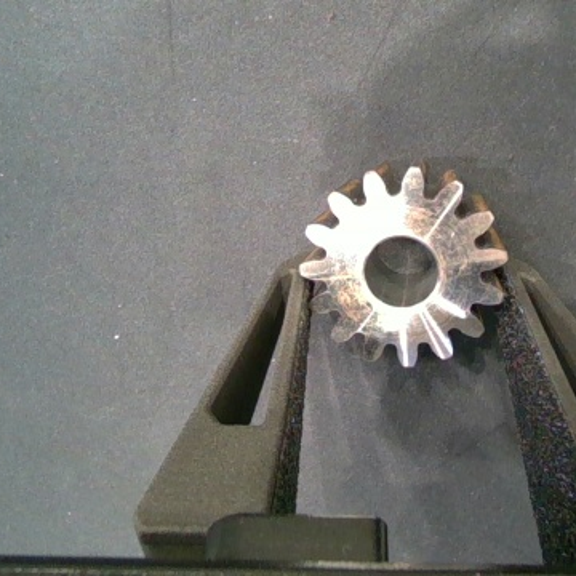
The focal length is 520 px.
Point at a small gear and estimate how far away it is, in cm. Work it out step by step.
Pixel: (388, 309)
Edges: (390, 345), (420, 168)
Span in pixels = sqrt((420 - 390)^2 + (345 - 168)^2) = 180 px
Real span: about 3.9 cm
Depth = focal length * real span / span in pixels = 520 * 3.9 / 180 = 11.3 cm
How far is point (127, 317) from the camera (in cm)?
14.7
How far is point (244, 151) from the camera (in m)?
0.128
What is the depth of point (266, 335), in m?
0.099
